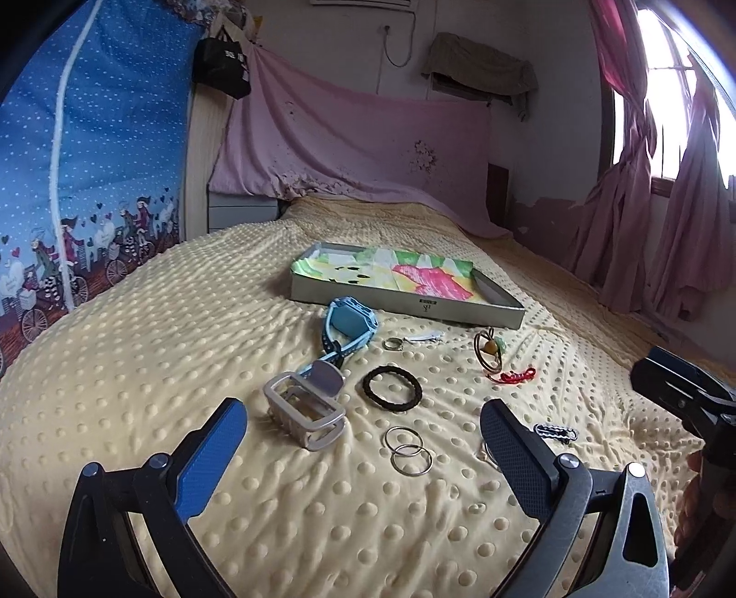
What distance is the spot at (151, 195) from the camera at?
75.1 centimetres.
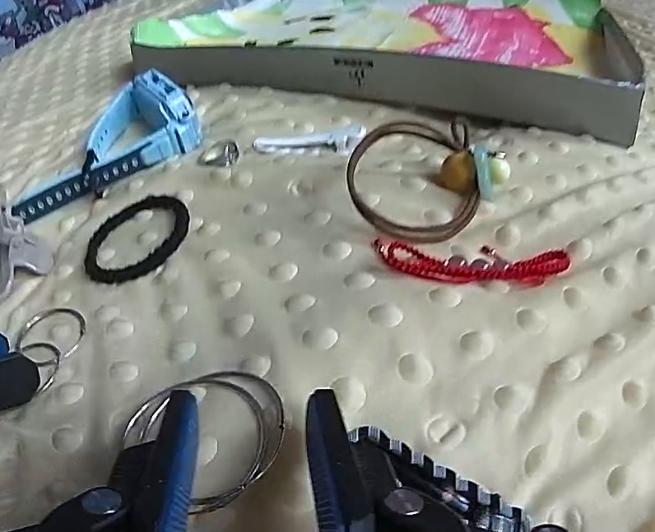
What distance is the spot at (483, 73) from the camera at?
24.3 centimetres.
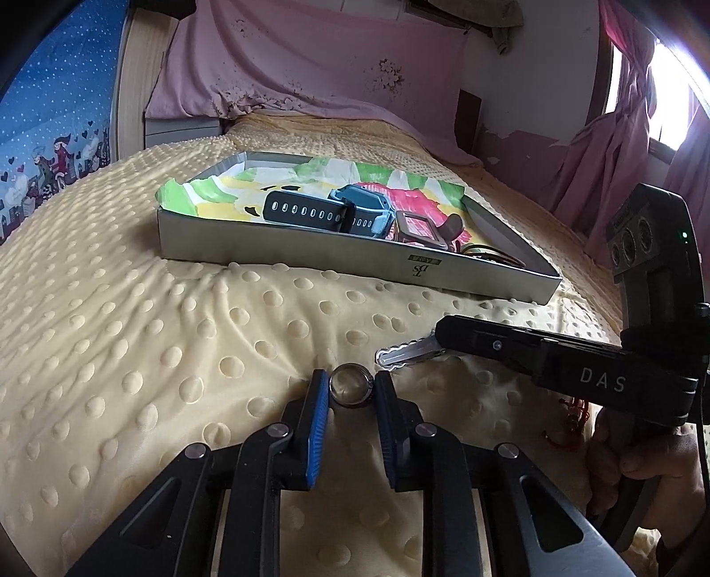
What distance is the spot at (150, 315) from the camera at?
11.2 centimetres.
